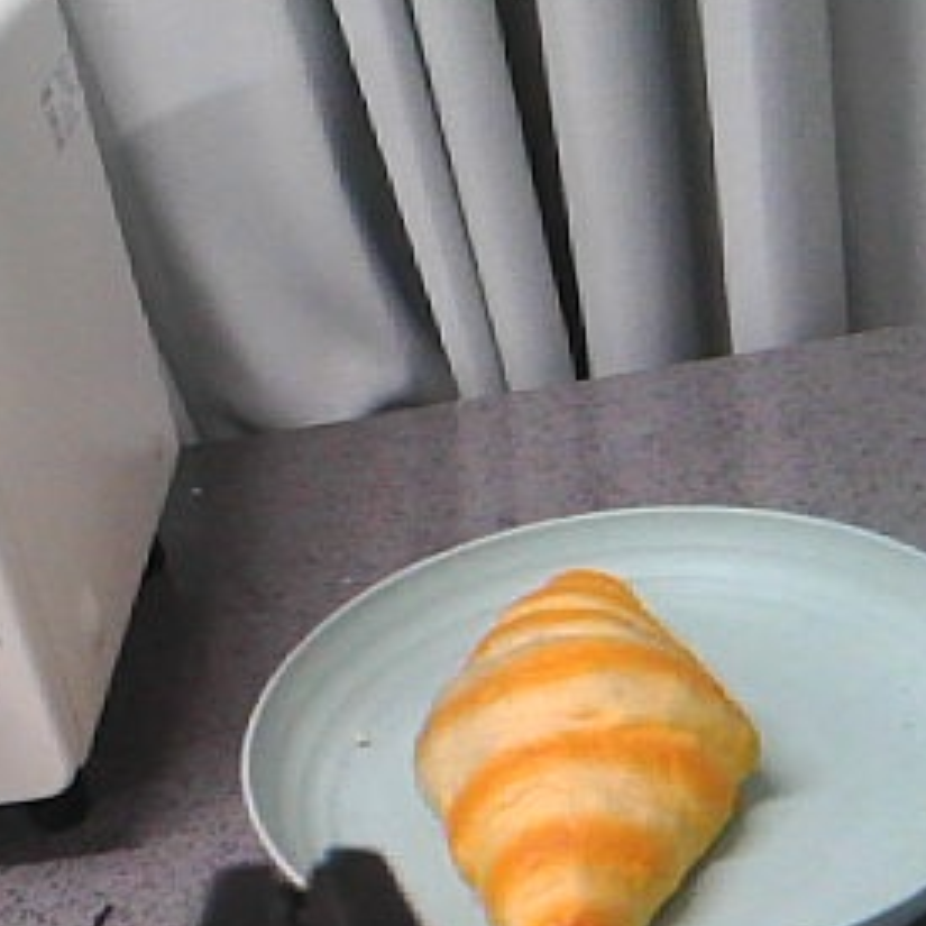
1. From this photo, how wide is the bread?
76 mm.
2. Given the pale blue plate and the bread, return the one closer to the camera.
The bread.
